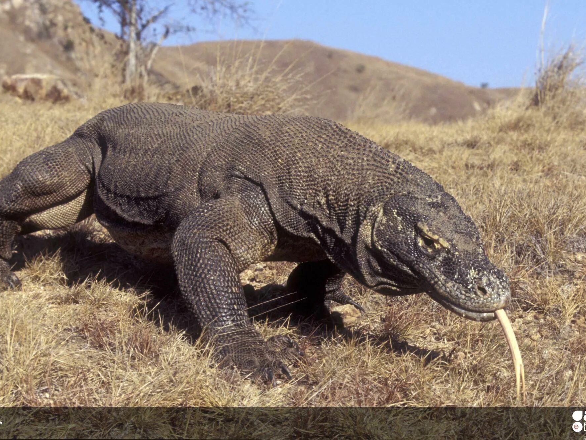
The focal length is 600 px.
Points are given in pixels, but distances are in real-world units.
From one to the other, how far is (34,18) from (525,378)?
31.0 m

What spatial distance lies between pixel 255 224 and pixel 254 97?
459cm

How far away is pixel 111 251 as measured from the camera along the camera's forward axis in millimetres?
4476

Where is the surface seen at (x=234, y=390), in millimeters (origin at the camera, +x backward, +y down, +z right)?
(-2353, 672, -231)

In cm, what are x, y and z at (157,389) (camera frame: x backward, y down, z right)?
(-225, 64, -51)

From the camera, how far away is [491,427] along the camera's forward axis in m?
2.30

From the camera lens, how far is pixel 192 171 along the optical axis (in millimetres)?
2998

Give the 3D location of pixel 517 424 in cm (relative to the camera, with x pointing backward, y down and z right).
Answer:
(-232, 79, 87)

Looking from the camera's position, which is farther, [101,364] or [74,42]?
[74,42]

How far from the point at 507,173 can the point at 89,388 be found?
14.2ft

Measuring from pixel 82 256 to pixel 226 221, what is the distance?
6.81 ft

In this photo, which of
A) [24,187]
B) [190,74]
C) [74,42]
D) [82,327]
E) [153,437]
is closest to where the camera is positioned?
[153,437]

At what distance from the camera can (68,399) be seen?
7.24 feet

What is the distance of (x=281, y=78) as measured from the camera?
7.37 m

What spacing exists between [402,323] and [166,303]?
1370 millimetres

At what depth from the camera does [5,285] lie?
372 centimetres

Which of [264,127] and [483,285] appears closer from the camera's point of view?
[483,285]

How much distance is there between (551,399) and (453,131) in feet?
19.5

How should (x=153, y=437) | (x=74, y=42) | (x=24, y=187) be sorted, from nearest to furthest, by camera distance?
(x=153, y=437) < (x=24, y=187) < (x=74, y=42)

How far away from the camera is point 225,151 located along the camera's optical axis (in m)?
2.93

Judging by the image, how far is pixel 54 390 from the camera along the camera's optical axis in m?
2.30

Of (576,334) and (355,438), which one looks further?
(576,334)

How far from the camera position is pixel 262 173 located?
277 centimetres
